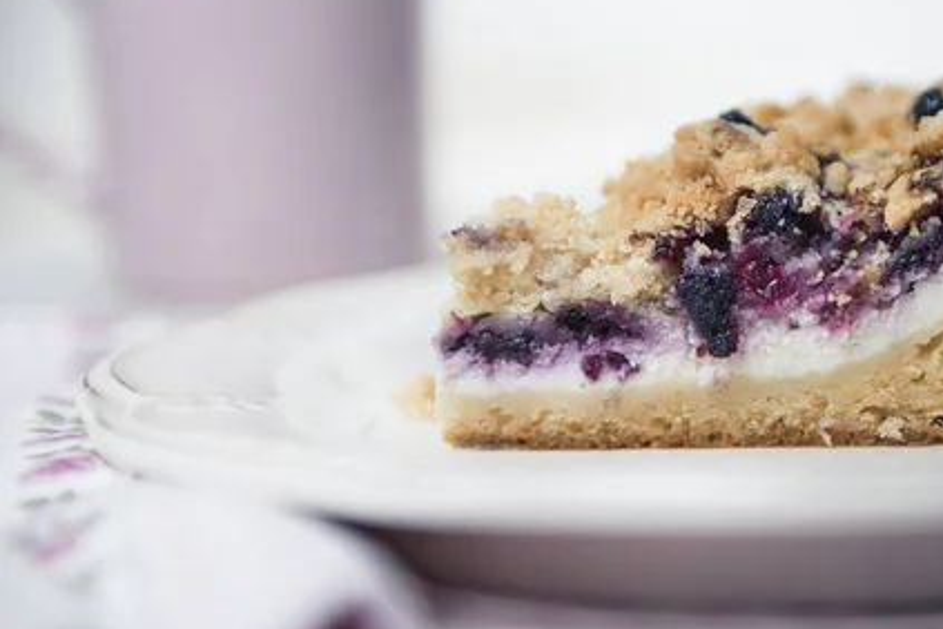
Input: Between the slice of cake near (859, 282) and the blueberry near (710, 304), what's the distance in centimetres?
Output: 2.1 cm
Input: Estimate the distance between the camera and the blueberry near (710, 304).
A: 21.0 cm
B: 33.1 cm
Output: B
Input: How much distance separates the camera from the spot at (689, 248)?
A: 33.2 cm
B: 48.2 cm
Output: A
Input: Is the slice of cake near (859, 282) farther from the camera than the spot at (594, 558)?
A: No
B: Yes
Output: B
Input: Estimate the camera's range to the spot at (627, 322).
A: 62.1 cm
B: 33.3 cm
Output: B
